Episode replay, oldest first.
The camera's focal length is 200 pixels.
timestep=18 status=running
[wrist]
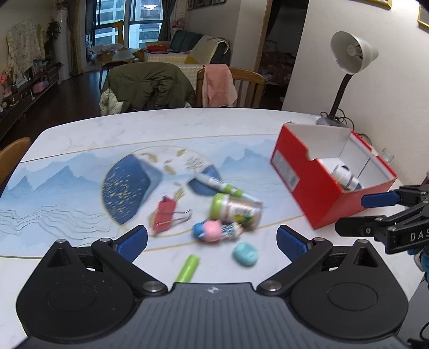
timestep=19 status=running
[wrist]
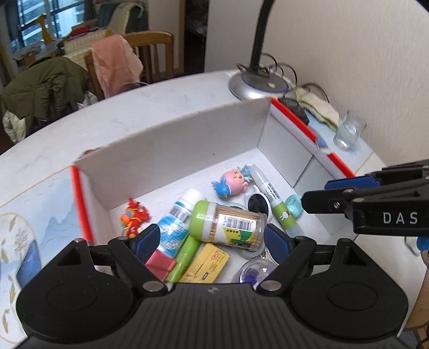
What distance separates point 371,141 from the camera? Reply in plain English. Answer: The depth is 17.6 in.
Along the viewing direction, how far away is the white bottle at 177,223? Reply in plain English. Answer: Looks like 9.2 in.
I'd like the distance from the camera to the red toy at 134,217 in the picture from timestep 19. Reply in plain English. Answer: It's about 9.7 in away.
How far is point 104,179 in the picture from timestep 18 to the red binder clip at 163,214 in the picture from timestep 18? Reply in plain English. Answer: 7.1 in
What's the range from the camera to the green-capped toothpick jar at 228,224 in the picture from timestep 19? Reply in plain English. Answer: About 8.0 in from the camera.
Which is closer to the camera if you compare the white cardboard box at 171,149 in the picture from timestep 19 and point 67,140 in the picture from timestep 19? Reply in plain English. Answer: The white cardboard box at 171,149 in the picture from timestep 19, it seems.
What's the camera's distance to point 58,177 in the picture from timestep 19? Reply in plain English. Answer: About 11.3 in.
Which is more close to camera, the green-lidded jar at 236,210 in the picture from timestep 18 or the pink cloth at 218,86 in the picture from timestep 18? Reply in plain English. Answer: That's the green-lidded jar.
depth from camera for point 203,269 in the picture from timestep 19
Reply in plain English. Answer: 7.9 in, roughly.
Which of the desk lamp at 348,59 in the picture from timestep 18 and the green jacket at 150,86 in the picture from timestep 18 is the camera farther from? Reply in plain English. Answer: The green jacket.
